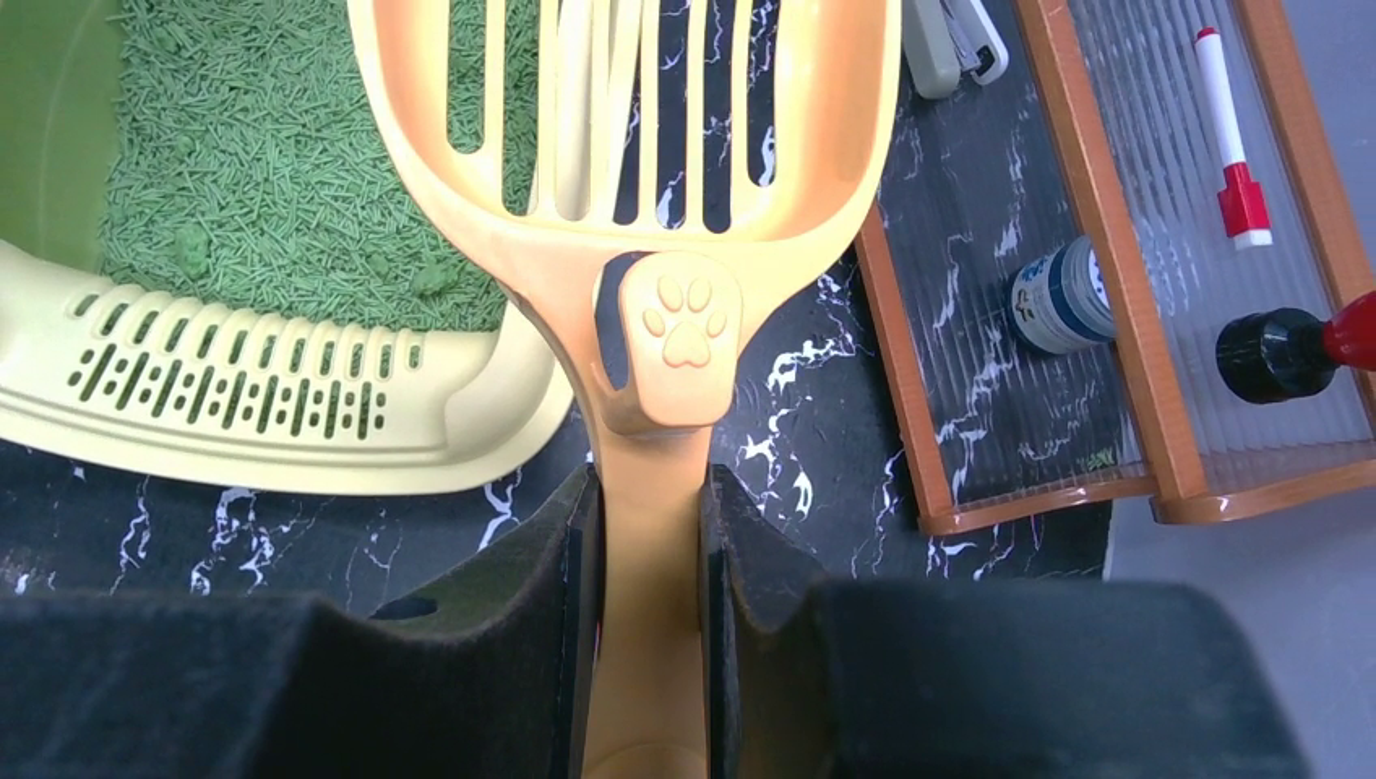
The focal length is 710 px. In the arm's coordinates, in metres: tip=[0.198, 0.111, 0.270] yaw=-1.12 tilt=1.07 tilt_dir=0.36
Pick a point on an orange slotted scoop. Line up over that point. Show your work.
Orange slotted scoop: pixel (709, 283)
Spot straight below the gripper: (652, 479)
Offset right in the picture ≈ 0.004 m
Offset up in the picture ≈ 0.029 m
Picture right, in the arm's axes = (cos(yaw), sin(yaw)) = (cos(-1.12), sin(-1.12)) = (0.436, -0.900)
Picture up, in the arm's axes = (-sin(yaw), cos(yaw)) = (0.900, 0.436)
Move = offset right * picture right + offset up * picture up = 0.004 * (0.436, -0.900) + 0.029 * (0.900, 0.436) = (0.028, 0.009) m
New position = tip + move = (0.198, 0.111) + (0.028, 0.009) = (0.226, 0.120) m
Distance to move = sqrt(0.028^2 + 0.009^2) = 0.029 m
Lined up to begin with (within 0.02 m)? 0.029 >= 0.02, so no
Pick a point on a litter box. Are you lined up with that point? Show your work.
Litter box: pixel (164, 385)
Spot straight below the gripper: (652, 479)
Offset right in the picture ≈ -0.182 m
Offset up in the picture ≈ 0.049 m
Picture right, in the arm's axes = (cos(yaw), sin(yaw)) = (cos(-1.12), sin(-1.12)) = (0.436, -0.900)
Picture up, in the arm's axes = (-sin(yaw), cos(yaw)) = (0.900, 0.436)
Move = offset right * picture right + offset up * picture up = -0.182 * (0.436, -0.900) + 0.049 * (0.900, 0.436) = (-0.035, 0.185) m
New position = tip + move = (0.198, 0.111) + (-0.035, 0.185) = (0.163, 0.296) m
Distance to move = sqrt((-0.035)^2 + 0.185^2) = 0.188 m
Lined up (within 0.02 m)? 0.188 >= 0.02, so no
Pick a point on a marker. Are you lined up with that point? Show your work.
Marker: pixel (1240, 198)
Spot straight below the gripper: (652, 479)
Offset right in the picture ≈ 0.289 m
Offset up in the picture ≈ 0.138 m
Picture right, in the arm's axes = (cos(yaw), sin(yaw)) = (cos(-1.12), sin(-1.12)) = (0.436, -0.900)
Picture up, in the arm's axes = (-sin(yaw), cos(yaw)) = (0.900, 0.436)
Move = offset right * picture right + offset up * picture up = 0.289 * (0.436, -0.900) + 0.138 * (0.900, 0.436) = (0.250, -0.200) m
New position = tip + move = (0.198, 0.111) + (0.250, -0.200) = (0.448, -0.089) m
Distance to move = sqrt(0.250^2 + (-0.200)^2) = 0.320 m
Lined up (within 0.02 m)? 0.320 >= 0.02, so no
